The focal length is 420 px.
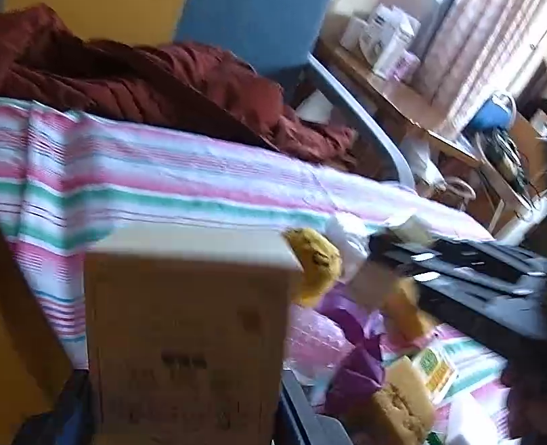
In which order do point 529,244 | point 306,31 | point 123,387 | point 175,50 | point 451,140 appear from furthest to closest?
point 529,244, point 451,140, point 306,31, point 175,50, point 123,387

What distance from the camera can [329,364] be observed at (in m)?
0.291

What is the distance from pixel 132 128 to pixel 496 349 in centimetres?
39.2

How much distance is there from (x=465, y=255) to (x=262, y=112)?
0.427 metres

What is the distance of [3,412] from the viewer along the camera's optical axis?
0.170m

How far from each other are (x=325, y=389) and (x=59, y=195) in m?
0.263

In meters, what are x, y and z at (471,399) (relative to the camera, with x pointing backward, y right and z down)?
(-0.332, 0.193, 0.154)

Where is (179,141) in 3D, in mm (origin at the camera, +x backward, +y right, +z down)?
(-445, -100, -91)

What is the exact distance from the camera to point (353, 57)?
1321 millimetres

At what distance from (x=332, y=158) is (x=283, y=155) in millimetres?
180

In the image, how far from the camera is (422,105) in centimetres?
140.1

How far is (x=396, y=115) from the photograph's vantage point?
107.2 cm

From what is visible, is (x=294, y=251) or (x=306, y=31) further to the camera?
(x=306, y=31)

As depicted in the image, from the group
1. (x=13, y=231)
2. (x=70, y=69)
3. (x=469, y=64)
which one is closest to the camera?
(x=13, y=231)

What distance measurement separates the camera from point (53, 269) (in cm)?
25.8

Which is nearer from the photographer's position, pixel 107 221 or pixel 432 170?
pixel 107 221

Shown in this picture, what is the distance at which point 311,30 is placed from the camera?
1.022 meters

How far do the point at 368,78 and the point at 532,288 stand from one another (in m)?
1.094

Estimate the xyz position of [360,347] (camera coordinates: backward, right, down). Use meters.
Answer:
(-0.296, 0.067, 0.090)

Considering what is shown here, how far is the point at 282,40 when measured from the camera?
99.4 centimetres

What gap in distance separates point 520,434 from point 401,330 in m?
0.220

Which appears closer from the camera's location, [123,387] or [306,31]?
[123,387]

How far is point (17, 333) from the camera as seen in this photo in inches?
7.88
